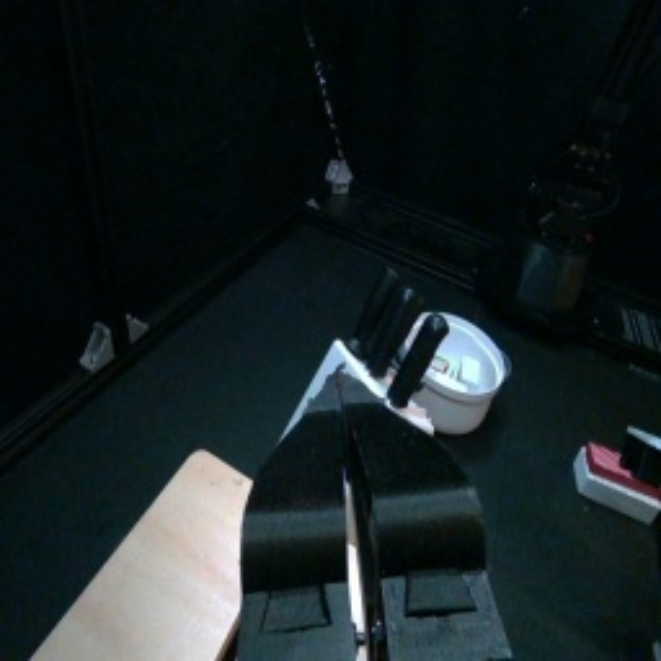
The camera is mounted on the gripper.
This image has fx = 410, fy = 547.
Can you tell me whether the spot at pixel column 300, row 373 or the spot at pixel column 34, row 561 is closer to the camera?
Answer:
the spot at pixel column 34, row 561
dist the spot at pixel column 300, row 373 to the spot at pixel column 120, row 587 (cm)?
Answer:
around 29.4 cm
Does the camera see the spot at pixel column 254, row 24 from a shorter distance than the spot at pixel column 81, row 398? Write 1 for yes and 0 for no.
Answer:
0
